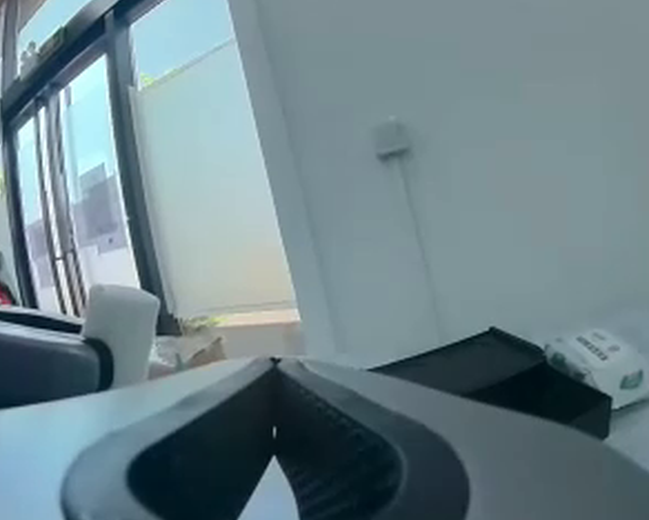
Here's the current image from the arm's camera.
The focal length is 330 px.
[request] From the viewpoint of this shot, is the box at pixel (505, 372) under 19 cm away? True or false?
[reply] False.
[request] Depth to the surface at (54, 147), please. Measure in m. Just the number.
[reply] 1.792
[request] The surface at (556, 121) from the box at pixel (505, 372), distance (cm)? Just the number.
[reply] 64.5
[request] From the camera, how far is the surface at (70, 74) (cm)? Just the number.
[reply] 167.2
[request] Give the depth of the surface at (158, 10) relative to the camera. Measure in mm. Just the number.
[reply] 1401
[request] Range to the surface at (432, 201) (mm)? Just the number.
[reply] 854
